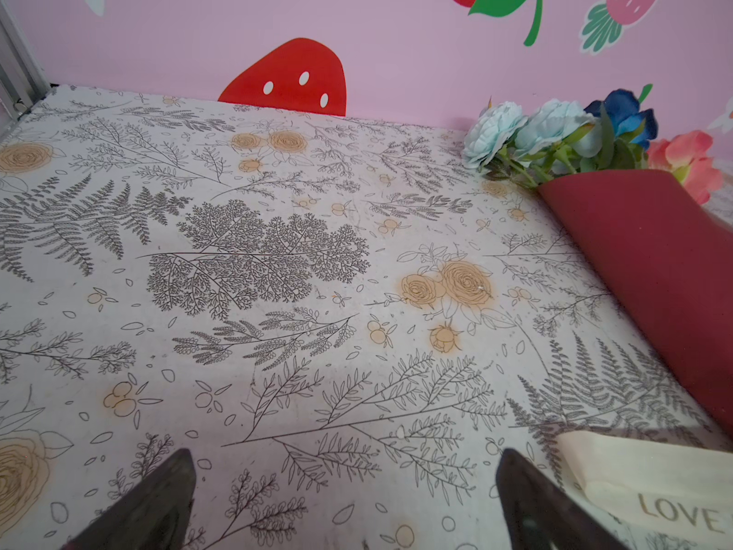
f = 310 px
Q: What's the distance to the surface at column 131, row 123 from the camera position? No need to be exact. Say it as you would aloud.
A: Twenty-nine centimetres.
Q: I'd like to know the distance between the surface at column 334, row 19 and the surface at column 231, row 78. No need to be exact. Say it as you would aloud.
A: Thirteen centimetres.
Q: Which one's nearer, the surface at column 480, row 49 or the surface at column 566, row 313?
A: The surface at column 566, row 313.
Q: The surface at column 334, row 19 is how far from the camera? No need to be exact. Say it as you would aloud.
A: Thirty-four centimetres.
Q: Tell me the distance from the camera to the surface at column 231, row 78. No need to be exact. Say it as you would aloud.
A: Thirty-six centimetres.
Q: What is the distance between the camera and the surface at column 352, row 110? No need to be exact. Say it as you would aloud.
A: Forty-one centimetres.
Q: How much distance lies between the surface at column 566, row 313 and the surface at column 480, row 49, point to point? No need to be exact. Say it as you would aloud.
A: Thirty-one centimetres.
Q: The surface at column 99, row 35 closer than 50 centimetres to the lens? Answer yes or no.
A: Yes.
